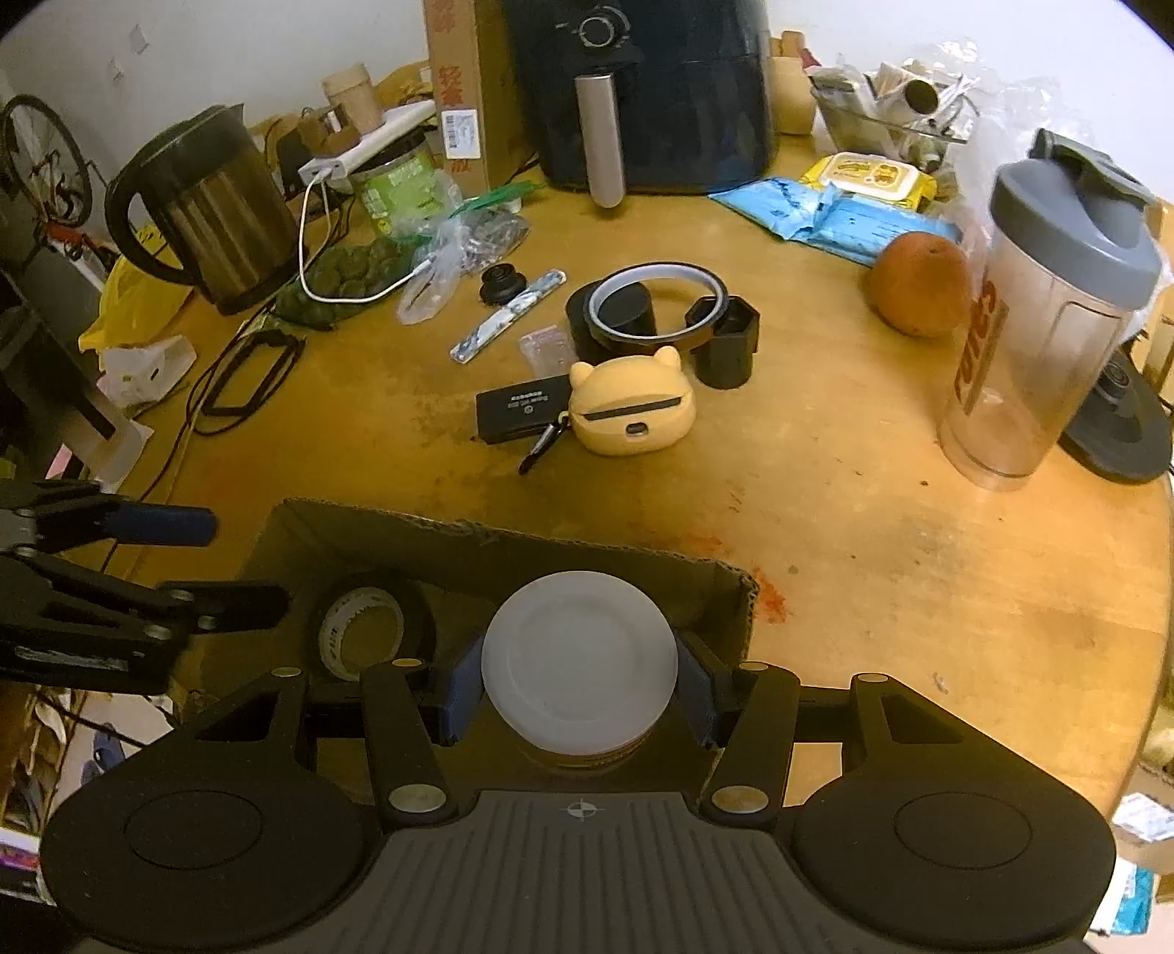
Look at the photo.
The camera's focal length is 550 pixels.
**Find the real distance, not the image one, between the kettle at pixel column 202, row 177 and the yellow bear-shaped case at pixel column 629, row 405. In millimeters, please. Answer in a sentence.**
As the crow flies, the kettle at pixel column 202, row 177 to the yellow bear-shaped case at pixel column 629, row 405 is 594 millimeters.

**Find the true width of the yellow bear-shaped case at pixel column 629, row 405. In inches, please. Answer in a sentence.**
The physical width of the yellow bear-shaped case at pixel column 629, row 405 comes out to 2.7 inches.

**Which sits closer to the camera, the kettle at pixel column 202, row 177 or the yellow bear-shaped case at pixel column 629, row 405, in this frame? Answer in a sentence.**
Of the yellow bear-shaped case at pixel column 629, row 405 and the kettle at pixel column 202, row 177, the one nearer the lens is the yellow bear-shaped case.

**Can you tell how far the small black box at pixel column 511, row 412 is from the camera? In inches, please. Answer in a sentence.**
Seen from the camera, the small black box at pixel column 511, row 412 lies at a depth of 13.3 inches.

